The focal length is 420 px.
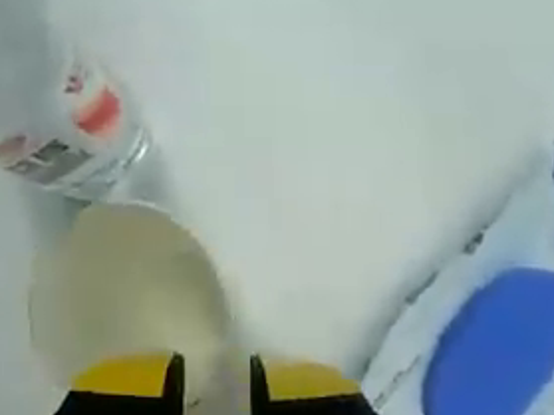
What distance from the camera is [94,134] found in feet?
0.44

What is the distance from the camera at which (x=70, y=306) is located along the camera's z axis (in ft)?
0.40

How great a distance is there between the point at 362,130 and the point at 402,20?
7.4 cm

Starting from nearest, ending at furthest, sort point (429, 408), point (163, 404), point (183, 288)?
point (163, 404) → point (183, 288) → point (429, 408)

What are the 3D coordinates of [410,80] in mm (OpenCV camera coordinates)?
(75, -68, 217)

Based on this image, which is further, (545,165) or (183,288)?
(545,165)

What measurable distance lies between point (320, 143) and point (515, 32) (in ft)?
0.49

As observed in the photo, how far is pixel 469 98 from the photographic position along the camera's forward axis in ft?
0.70

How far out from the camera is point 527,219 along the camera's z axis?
187 mm

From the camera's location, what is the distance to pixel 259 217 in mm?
210

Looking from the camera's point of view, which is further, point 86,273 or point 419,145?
point 419,145

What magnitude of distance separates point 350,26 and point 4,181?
226mm

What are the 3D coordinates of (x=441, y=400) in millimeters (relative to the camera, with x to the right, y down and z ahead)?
(81, 93, 178)

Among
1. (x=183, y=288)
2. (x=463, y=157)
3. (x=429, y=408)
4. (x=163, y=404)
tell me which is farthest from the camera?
(x=463, y=157)

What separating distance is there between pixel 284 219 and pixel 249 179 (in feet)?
0.09

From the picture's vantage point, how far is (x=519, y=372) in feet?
0.59

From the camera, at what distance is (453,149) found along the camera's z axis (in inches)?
8.32

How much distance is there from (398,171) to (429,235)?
0.119 feet

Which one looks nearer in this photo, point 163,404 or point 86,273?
point 163,404

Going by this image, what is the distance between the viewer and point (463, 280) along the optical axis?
18.1 cm

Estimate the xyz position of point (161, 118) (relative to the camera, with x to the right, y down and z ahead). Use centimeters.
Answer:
(-6.2, -4.8, 21.8)

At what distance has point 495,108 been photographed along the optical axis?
0.700 feet

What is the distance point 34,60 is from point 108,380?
0.285ft
